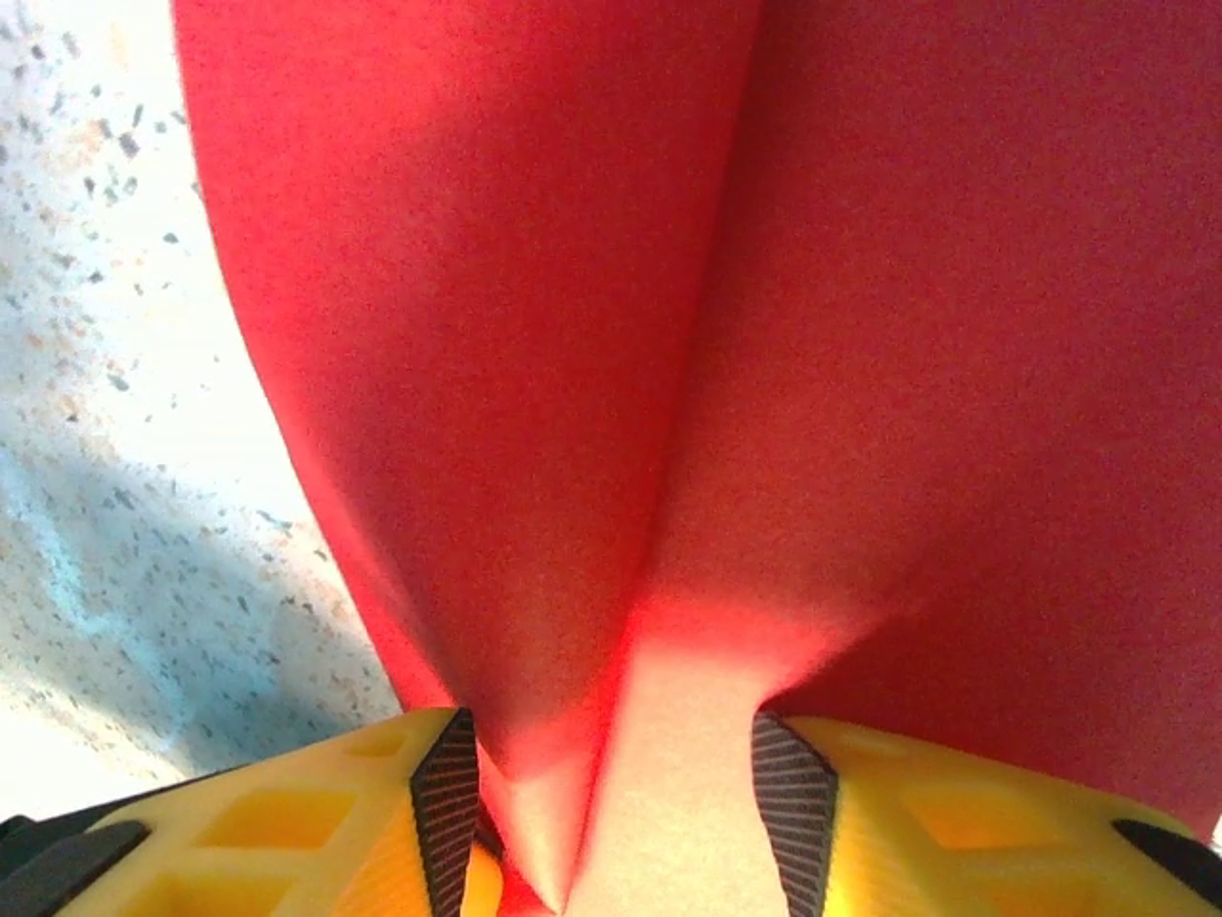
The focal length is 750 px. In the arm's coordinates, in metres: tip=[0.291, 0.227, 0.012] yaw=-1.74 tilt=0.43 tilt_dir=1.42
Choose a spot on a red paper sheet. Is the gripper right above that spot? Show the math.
Red paper sheet: at (728, 358)
Going straight down, the gripper lands at: (633, 729)
Error right in the image ≈ 0.009 m
Error up in the image ≈ 0.049 m
Image right, in the arm's axes = (cos(yaw), sin(yaw)) = (cos(-1.74), sin(-1.74)) = (-0.168, -0.986)
Image up, in the arm's axes = (-sin(yaw), cos(yaw)) = (0.986, -0.168)
Move = error right × image right + error up × image up = 0.009 × (-0.168, -0.986) + 0.049 × (0.986, -0.168) = (0.047, -0.017) m
Goal = tip + move = (0.291, 0.227) + (0.047, -0.017) = (0.338, 0.210) m
Length of the move = √(0.047² + (-0.017)²) = 0.050 m
Lined up (within 0.02 m)? 0.050 ≥ 0.02, so no
